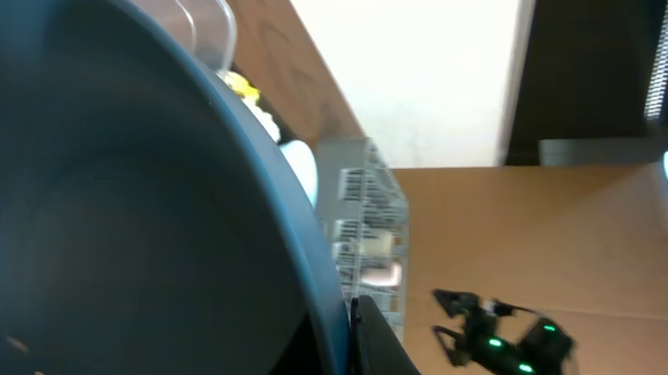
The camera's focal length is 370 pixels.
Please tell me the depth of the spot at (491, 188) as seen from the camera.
44.2 inches or so.
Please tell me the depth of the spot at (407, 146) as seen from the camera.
43.0 inches or so.
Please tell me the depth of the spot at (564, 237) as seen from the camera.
40.0 inches or so.
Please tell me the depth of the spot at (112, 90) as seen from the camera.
4.8 inches or so.
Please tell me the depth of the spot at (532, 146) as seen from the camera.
40.6 inches or so.
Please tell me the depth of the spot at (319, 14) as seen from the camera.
24.8 inches or so.
